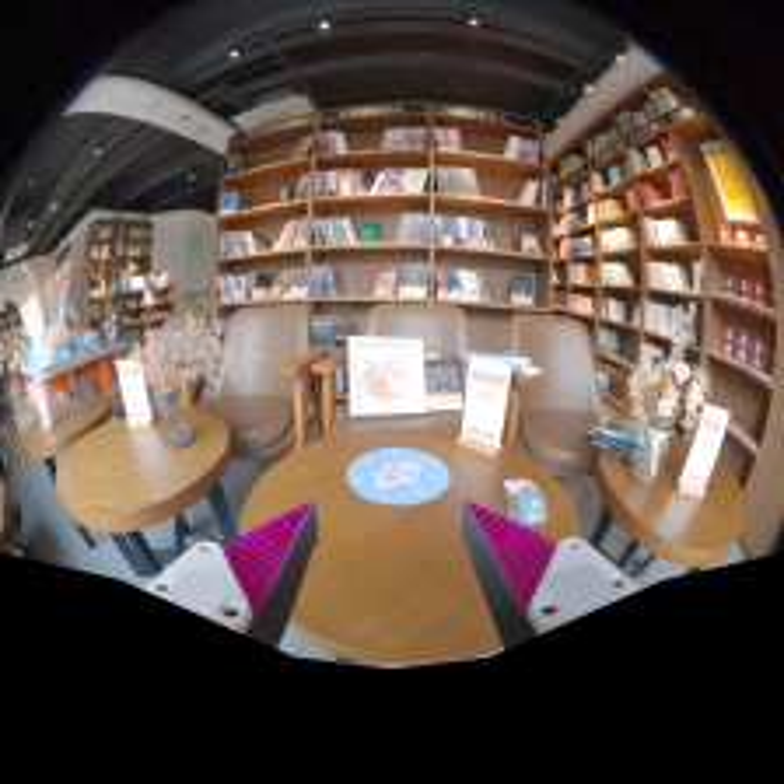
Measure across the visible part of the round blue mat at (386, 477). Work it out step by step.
Real span ≈ 19.9 cm
Opposite edges: (348, 477), (449, 477)
Span in the image = 449 - 348 = 101 px
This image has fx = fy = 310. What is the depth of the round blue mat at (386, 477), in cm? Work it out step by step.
Distance = focal length * real span / span in the image = 310 * 19.9 / 101 = 61.1 cm
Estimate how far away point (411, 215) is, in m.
1.859
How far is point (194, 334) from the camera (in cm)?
54.9
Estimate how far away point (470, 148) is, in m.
1.780
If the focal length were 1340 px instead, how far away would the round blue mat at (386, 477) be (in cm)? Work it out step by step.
Distance = focal length * real span / span in the image = 1340 * 19.9 / 101 = 264.0 cm
